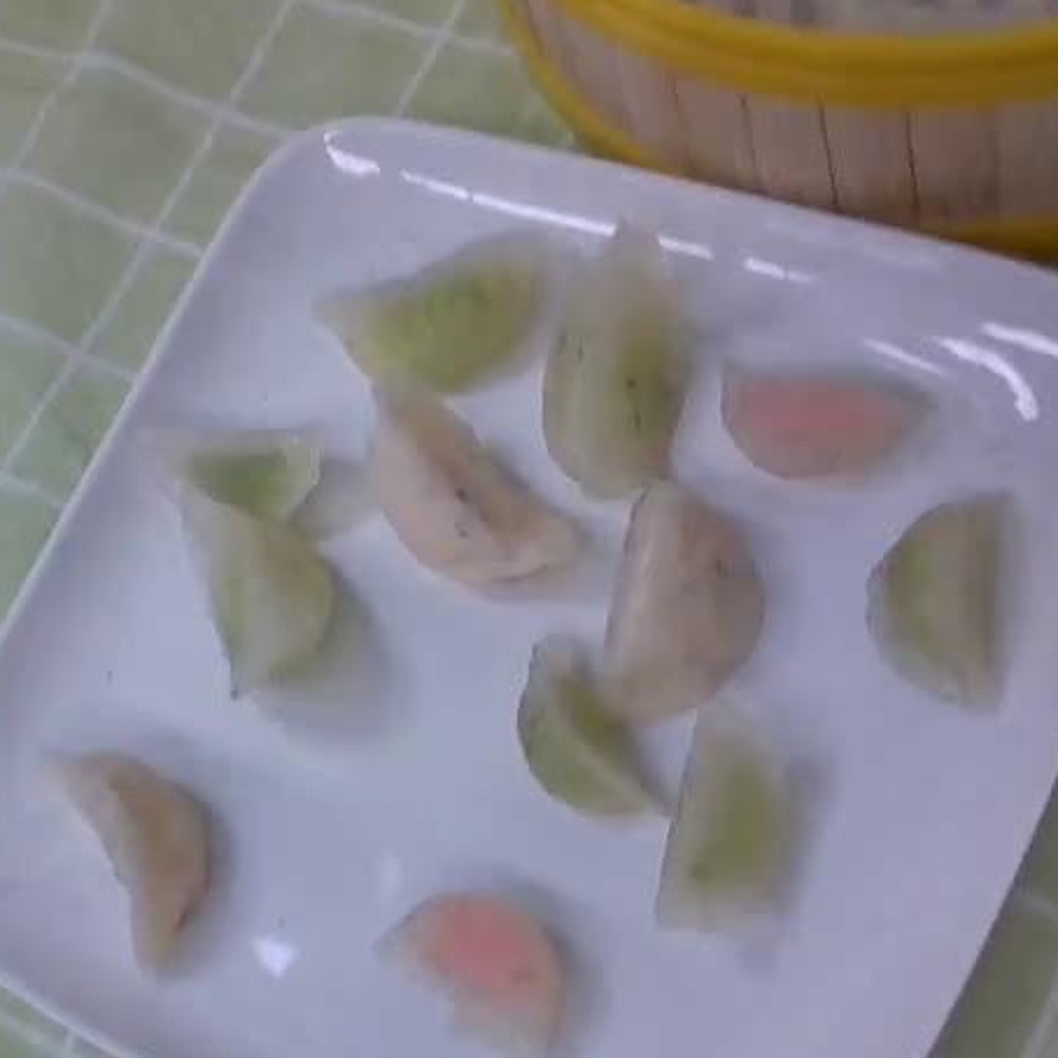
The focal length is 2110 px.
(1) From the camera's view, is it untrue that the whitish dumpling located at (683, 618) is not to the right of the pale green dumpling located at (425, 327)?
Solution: Yes.
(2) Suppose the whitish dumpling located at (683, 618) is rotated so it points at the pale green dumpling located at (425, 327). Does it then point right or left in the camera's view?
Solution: Left.
